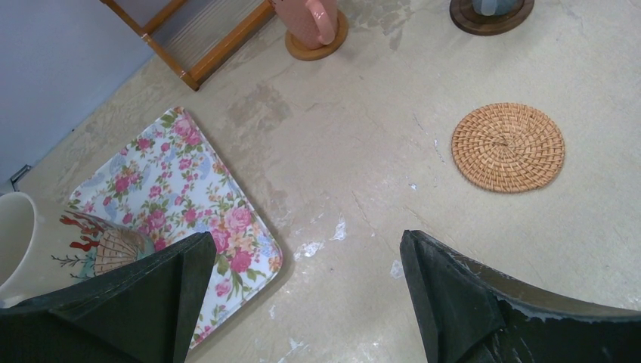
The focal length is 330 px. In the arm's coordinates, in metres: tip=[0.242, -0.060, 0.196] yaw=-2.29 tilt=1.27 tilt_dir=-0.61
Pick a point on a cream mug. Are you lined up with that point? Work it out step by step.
Cream mug: pixel (63, 246)
Going straight down, the gripper lands at: (376, 286)
Offset right in the image ≈ -0.253 m
Offset up in the image ≈ 0.027 m
Image right, in the arm's axes = (cos(yaw), sin(yaw)) = (cos(-2.29), sin(-2.29)) = (-0.659, -0.752)
Image up, in the arm's axes = (-sin(yaw), cos(yaw)) = (0.752, -0.659)
Move = offset right × image right + offset up × image up = -0.253 × (-0.659, -0.752) + 0.027 × (0.752, -0.659) = (0.187, 0.172) m
Target = tip + move = (0.242, -0.060) + (0.187, 0.172) = (0.429, 0.112) m
Length of the move = √(0.187² + 0.172²) = 0.254 m
Lined up (within 0.02 m)? 0.254 ≥ 0.02, so no
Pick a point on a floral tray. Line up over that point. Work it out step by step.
Floral tray: pixel (163, 189)
Going straight down, the gripper lands at: (376, 286)
Offset right in the image ≈ -0.269 m
Offset up in the image ≈ 0.128 m
Image right, in the arm's axes = (cos(yaw), sin(yaw)) = (cos(-2.29), sin(-2.29)) = (-0.659, -0.752)
Image up, in the arm's axes = (-sin(yaw), cos(yaw)) = (0.752, -0.659)
Move = offset right × image right + offset up × image up = -0.269 × (-0.659, -0.752) + 0.128 × (0.752, -0.659) = (0.274, 0.118) m
Target = tip + move = (0.242, -0.060) + (0.274, 0.118) = (0.516, 0.058) m
Length of the move = √(0.274² + 0.118²) = 0.298 m
Lined up to begin with (within 0.02 m)? 0.298 ≥ 0.02, so no
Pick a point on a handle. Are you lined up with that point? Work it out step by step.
Handle: pixel (319, 18)
Going straight down, the gripper lands at: (376, 286)
Offset right in the image ≈ -0.028 m
Offset up in the image ≈ 0.258 m
Image right, in the arm's axes = (cos(yaw), sin(yaw)) = (cos(-2.29), sin(-2.29)) = (-0.659, -0.752)
Image up, in the arm's axes = (-sin(yaw), cos(yaw)) = (0.752, -0.659)
Move = offset right × image right + offset up × image up = -0.028 × (-0.659, -0.752) + 0.258 × (0.752, -0.659) = (0.212, -0.149) m
Target = tip + move = (0.242, -0.060) + (0.212, -0.149) = (0.454, -0.209) m
Length of the move = √(0.212² + (-0.149)²) = 0.259 m
Lined up (within 0.02 m)? 0.259 ≥ 0.02, so no
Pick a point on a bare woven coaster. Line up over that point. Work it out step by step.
Bare woven coaster: pixel (508, 147)
Going straight down, the gripper lands at: (376, 286)
Offset right in the image ≈ 0.138 m
Offset up in the image ≈ 0.125 m
Image right, in the arm's axes = (cos(yaw), sin(yaw)) = (cos(-2.29), sin(-2.29)) = (-0.659, -0.752)
Image up, in the arm's axes = (-sin(yaw), cos(yaw)) = (0.752, -0.659)
Move = offset right × image right + offset up × image up = 0.138 × (-0.659, -0.752) + 0.125 × (0.752, -0.659) = (0.003, -0.186) m
Target = tip + move = (0.242, -0.060) + (0.003, -0.186) = (0.245, -0.246) m
Length of the move = √(0.003² + (-0.186)²) = 0.186 m
Lined up to begin with (within 0.02 m)? 0.186 ≥ 0.02, so no
